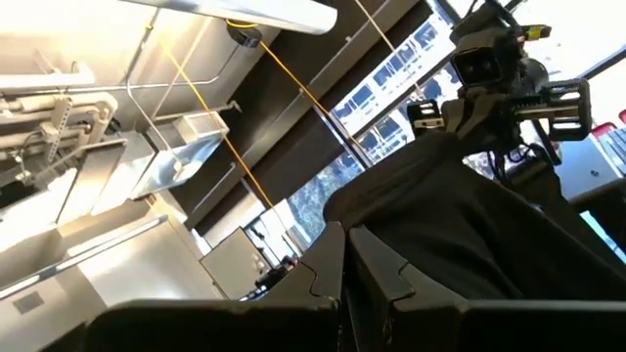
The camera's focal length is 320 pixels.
How far from the camera would you say the spot at column 292, row 335 is?
Answer: 3.5 cm.
depth from camera for the spot at column 452, row 319
Answer: 4.0 cm.
What's the distance between the spot at column 317, row 272 and the spot at column 536, row 316?
Answer: 4.1 cm.
Check whether the spot at column 317, row 272 lies at a greater depth than the spot at column 103, row 326.
Answer: Yes.
